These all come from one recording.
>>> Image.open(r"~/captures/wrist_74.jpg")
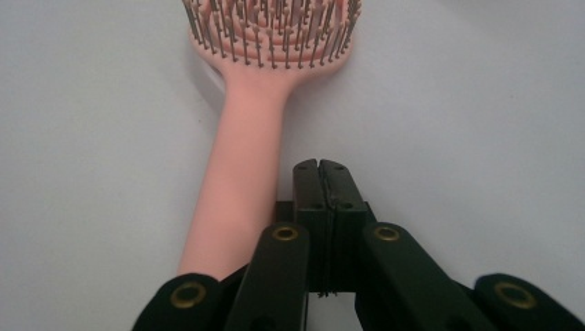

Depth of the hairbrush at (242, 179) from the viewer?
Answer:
About 3.6 inches.
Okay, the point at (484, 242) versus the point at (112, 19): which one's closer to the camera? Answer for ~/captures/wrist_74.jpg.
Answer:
The point at (484, 242).
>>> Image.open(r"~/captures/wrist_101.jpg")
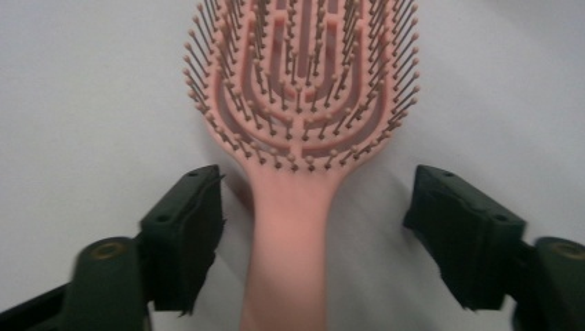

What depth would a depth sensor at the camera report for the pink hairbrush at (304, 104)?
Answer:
About 3.7 inches.
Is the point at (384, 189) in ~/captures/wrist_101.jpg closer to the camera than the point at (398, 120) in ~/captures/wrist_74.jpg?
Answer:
Yes.
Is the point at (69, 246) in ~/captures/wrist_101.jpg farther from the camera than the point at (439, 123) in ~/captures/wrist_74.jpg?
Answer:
No.
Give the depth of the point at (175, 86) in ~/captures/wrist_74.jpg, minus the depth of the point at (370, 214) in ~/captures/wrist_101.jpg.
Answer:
0.9 inches.
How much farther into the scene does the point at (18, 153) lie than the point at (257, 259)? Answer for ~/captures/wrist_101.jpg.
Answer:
About 1.1 inches.
